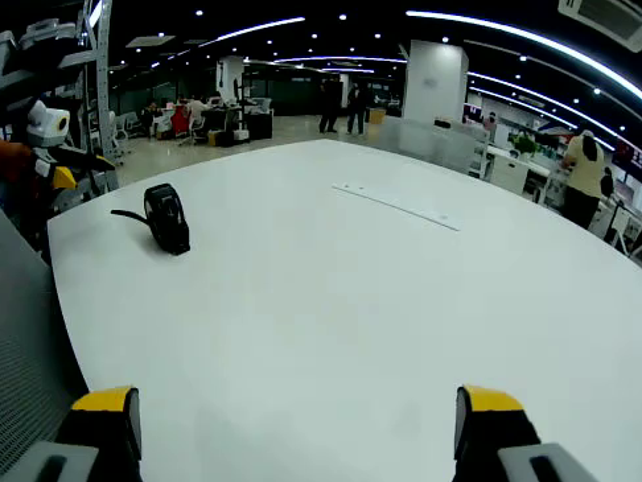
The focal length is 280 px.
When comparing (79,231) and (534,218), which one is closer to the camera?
(79,231)

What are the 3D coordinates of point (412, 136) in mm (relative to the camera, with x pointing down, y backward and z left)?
(-489, -1193, -431)

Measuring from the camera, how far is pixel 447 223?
1.744ft

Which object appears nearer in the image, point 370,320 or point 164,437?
point 164,437

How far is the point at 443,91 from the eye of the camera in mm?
4847

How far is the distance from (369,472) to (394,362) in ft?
0.359

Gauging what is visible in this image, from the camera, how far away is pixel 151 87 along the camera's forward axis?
4964 millimetres

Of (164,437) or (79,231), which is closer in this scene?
(164,437)

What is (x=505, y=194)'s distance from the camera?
855 mm

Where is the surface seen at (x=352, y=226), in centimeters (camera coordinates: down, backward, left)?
(-2.5, -47.6, -5.3)

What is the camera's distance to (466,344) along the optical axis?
0.852 feet

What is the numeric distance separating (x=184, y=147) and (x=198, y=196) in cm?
453.3

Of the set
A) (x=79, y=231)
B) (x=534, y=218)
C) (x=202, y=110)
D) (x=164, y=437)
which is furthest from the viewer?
(x=202, y=110)

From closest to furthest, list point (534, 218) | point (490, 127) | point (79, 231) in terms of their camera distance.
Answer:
point (79, 231) < point (534, 218) < point (490, 127)

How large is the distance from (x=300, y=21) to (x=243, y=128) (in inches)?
104.50

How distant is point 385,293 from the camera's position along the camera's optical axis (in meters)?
0.326

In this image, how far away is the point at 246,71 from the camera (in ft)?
17.555

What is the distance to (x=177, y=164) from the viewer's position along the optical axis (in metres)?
3.346

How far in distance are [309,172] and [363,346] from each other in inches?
22.84

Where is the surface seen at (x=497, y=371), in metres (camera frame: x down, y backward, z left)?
(0.131, -0.226, -0.188)

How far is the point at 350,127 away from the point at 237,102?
2346 millimetres

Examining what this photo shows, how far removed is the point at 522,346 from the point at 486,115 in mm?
7014

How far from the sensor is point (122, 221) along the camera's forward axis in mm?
438
